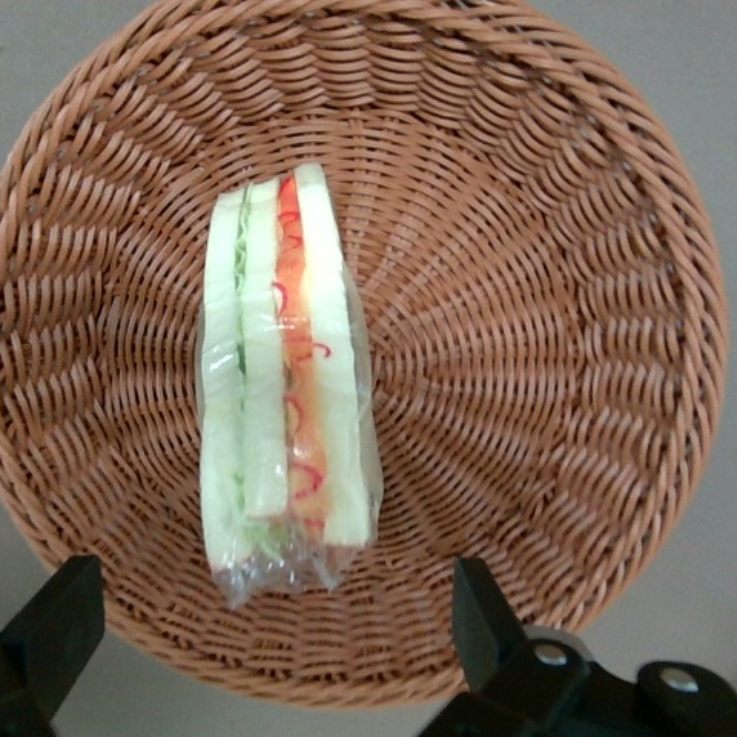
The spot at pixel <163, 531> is 17 mm above the table.
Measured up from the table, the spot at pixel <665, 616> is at 0 mm.
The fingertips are 131 mm off the table.
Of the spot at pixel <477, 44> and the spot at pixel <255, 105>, the spot at pixel <255, 105> is lower.
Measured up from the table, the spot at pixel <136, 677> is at 0 mm.
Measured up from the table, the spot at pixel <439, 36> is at 50 mm.
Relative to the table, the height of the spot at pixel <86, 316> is 15 mm.
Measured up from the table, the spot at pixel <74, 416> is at 24 mm.
